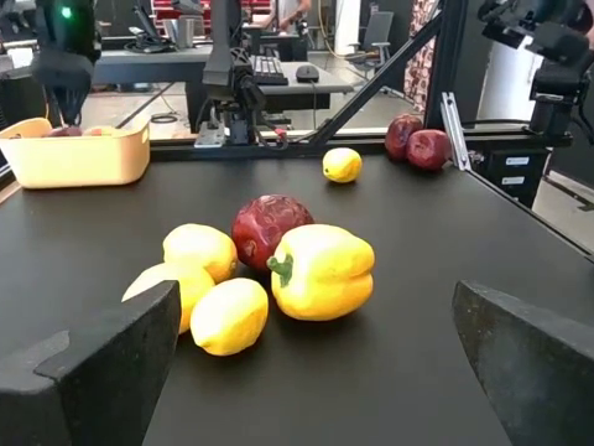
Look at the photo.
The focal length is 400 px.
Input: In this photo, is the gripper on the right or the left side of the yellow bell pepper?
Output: left
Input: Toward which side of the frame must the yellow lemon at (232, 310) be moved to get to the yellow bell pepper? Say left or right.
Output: right
